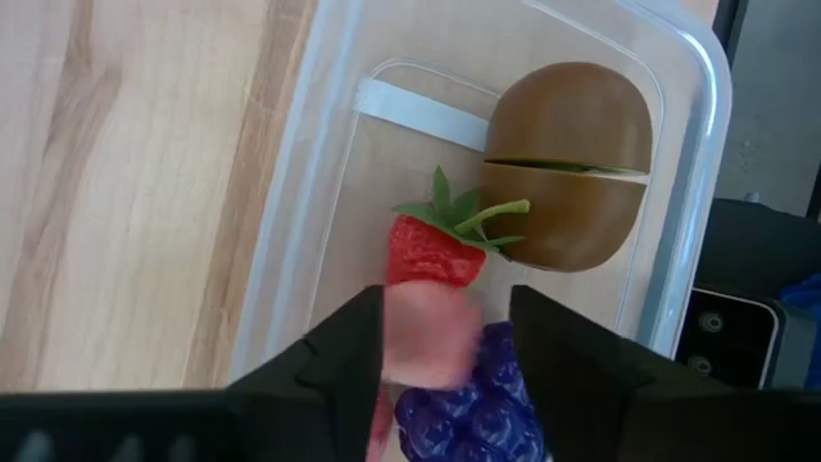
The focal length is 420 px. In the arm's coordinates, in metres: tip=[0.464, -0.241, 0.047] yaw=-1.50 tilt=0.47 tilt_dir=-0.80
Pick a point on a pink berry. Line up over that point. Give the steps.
Pink berry: at (429, 336)
Spot straight below the gripper: (435, 298)
Offset right in the image ≈ -0.003 m
Offset up in the image ≈ -0.010 m
Image right, in the arm's axes = (cos(yaw), sin(yaw)) = (cos(-1.50), sin(-1.50)) = (0.071, -0.997)
Image up, in the arm's axes = (-sin(yaw), cos(yaw)) = (0.997, 0.071)
Move = offset right × image right + offset up × image up = -0.003 × (0.071, -0.997) + (-0.010) × (0.997, 0.071) = (-0.010, 0.002) m
Goal = tip + move = (0.464, -0.241) + (-0.010, 0.002) = (0.454, -0.239) m
Distance to move = √((-0.010)² + 0.002²) = 0.010 m
Already lined up (within 0.02 m)? 0.010 < 0.02, so yes
